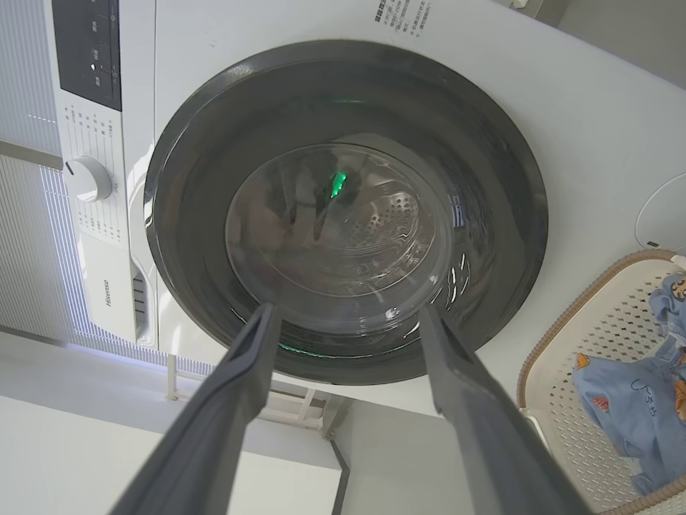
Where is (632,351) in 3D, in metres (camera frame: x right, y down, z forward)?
(0.379, 0.123, 0.458)

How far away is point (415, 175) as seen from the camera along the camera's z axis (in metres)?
0.37

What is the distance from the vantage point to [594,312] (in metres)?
0.45

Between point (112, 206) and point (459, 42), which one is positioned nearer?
point (459, 42)

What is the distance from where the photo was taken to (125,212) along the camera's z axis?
1.388ft

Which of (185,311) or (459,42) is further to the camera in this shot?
(185,311)

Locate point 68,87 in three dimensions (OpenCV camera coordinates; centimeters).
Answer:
(-28.6, -17.7, 34.9)

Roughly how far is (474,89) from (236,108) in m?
0.20

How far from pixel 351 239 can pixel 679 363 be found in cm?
38.6

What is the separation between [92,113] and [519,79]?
0.43 metres

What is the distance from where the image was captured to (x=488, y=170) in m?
0.33

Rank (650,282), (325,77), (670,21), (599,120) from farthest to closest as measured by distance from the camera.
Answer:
(670,21) > (650,282) > (599,120) > (325,77)

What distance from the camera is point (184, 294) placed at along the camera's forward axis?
1.462 feet

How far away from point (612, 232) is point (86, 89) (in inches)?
23.82

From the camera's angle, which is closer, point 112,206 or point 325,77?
point 325,77

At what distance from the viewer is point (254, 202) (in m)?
0.41

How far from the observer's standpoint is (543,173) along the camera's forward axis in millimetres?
375

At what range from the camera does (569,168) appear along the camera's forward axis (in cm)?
37.0

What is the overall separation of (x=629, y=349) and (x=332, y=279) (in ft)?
1.33

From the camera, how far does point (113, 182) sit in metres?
0.40

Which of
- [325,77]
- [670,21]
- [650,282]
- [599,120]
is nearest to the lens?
[325,77]

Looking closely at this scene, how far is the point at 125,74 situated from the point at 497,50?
34.9cm

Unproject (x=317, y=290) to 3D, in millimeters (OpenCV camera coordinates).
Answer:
(-39, 49, 513)
